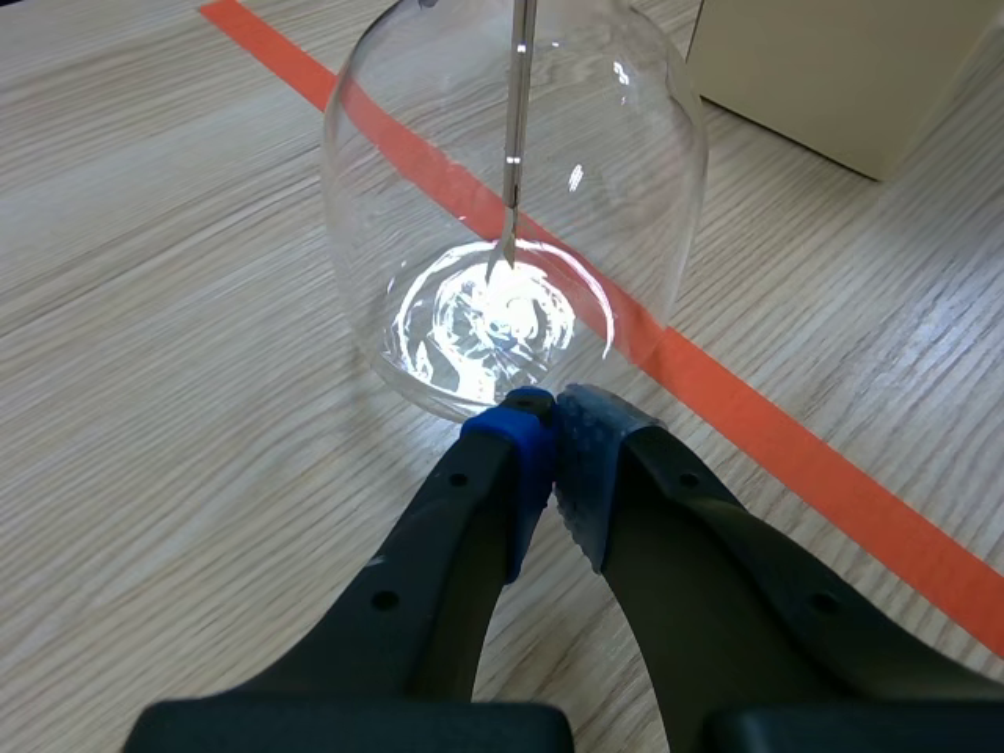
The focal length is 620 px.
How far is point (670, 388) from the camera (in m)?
0.185
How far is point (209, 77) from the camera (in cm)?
27.0
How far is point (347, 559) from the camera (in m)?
0.155
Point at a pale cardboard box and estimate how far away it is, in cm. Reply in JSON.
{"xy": [849, 77], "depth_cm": 22.4}
